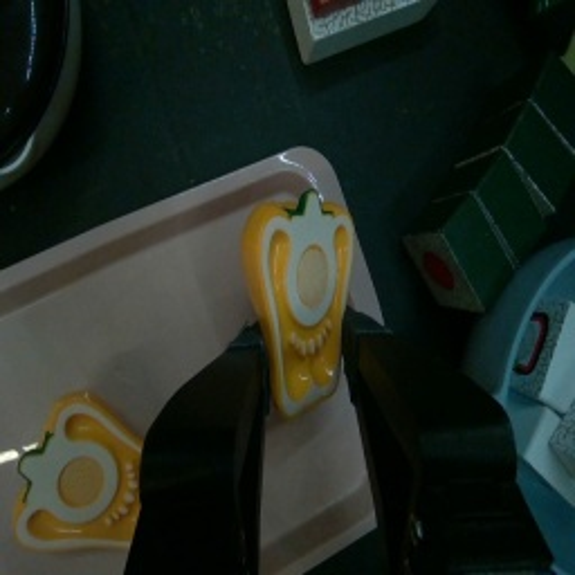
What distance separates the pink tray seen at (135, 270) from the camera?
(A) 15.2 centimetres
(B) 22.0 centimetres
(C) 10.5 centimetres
(A)
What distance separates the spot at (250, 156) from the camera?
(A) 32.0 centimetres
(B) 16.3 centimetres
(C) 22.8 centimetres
(B)
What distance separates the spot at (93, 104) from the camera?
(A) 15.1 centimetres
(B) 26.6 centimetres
(A)
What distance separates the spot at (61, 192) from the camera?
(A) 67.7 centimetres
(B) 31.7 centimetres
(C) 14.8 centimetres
(C)
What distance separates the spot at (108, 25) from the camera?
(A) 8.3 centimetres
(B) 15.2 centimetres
(B)
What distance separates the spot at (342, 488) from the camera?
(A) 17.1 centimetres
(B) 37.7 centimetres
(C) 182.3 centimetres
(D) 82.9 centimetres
(A)
